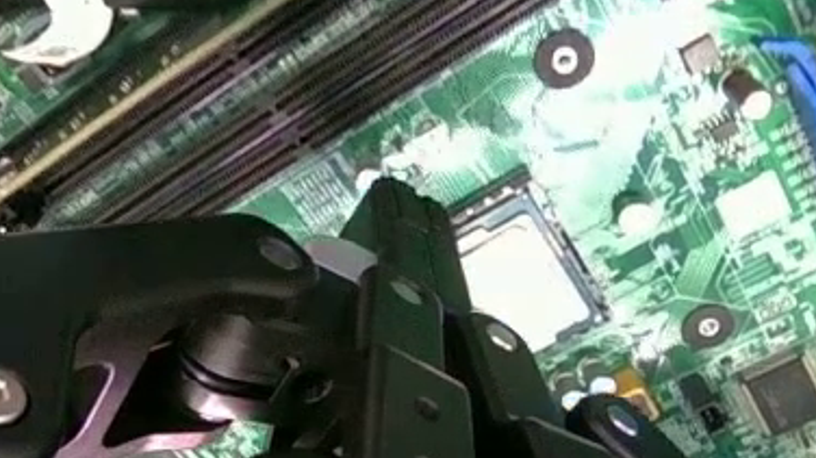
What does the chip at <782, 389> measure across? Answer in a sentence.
The real-world width of the chip at <782, 389> is close to 1.5 centimeters.
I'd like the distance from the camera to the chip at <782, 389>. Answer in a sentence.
The depth of the chip at <782, 389> is 20.7 centimeters.
